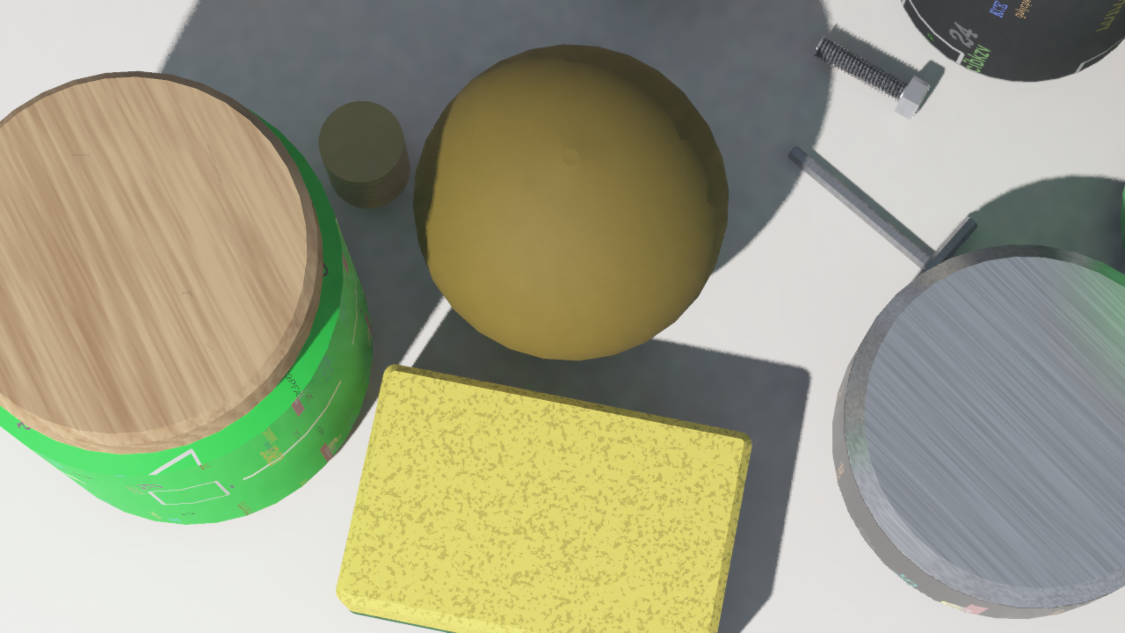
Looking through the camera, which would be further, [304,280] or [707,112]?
[707,112]

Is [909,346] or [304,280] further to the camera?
[909,346]

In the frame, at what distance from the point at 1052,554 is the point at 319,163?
0.203m

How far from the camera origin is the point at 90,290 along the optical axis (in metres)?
0.464

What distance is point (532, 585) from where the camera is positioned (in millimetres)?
521

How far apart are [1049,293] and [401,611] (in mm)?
166

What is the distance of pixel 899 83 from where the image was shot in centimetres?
57.1

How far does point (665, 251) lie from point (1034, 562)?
10.9cm

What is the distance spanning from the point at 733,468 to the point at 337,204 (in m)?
0.123

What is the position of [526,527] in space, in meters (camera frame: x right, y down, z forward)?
(-0.008, 0.048, 0.524)

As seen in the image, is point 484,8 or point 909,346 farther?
point 484,8

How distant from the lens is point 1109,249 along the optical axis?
569 mm

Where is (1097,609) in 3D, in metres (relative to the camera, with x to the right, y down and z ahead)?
(0.128, 0.070, 0.549)

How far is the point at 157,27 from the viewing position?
22.93 inches

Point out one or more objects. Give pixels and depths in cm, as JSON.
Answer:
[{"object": "hex key", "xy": [879, 221], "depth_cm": 56.7}, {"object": "bolt", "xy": [875, 77], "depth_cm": 57.1}]

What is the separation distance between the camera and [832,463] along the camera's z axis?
1.827 ft

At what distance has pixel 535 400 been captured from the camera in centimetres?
53.1

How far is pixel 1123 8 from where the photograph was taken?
0.531 meters
